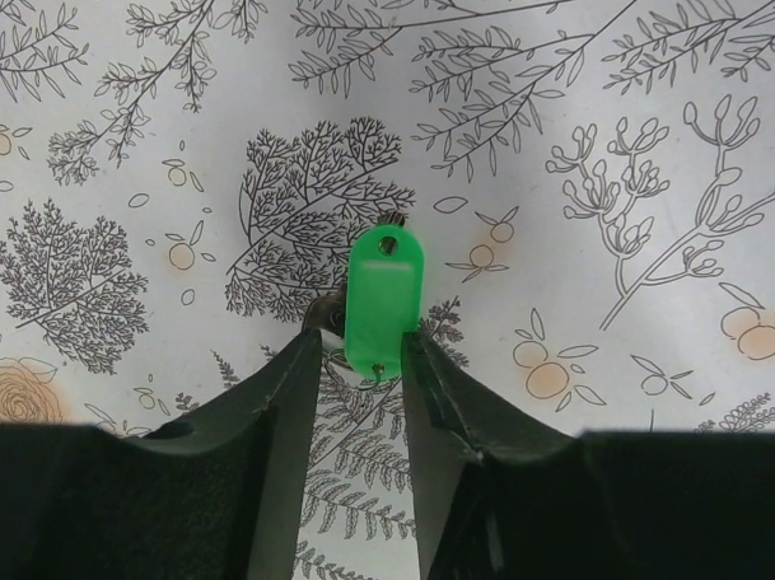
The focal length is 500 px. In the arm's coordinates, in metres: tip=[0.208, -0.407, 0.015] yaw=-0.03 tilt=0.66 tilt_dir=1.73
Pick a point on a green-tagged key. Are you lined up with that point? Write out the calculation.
Green-tagged key: at (383, 298)
Where the gripper would land, going straight down: (358, 343)
Offset right in the image ~ 0.008 m
Offset up in the image ~ 0.015 m
Image right, in the arm's axes = (cos(yaw), sin(yaw)) = (cos(-0.03), sin(-0.03)) = (1.000, -0.030)
Image up, in the arm's axes = (-sin(yaw), cos(yaw)) = (0.030, 1.000)
Move = offset right * image right + offset up * image up = 0.008 * (1.000, -0.030) + 0.015 * (0.030, 1.000) = (0.008, 0.015) m
Target = tip + move = (0.208, -0.407) + (0.008, 0.015) = (0.216, -0.392) m
Length of the move = sqrt(0.008**2 + 0.015**2) = 0.017 m
Lined up (within 0.02 m)? 0.017 < 0.02, so yes
